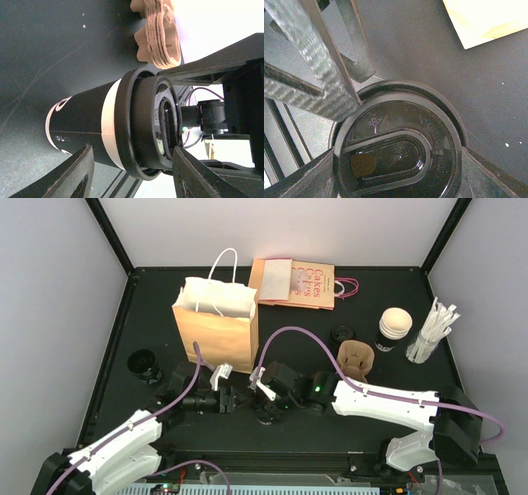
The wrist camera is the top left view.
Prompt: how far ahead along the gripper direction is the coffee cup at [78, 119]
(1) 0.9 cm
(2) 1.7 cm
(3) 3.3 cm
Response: (3)

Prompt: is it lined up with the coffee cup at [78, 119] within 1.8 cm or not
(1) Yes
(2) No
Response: (2)

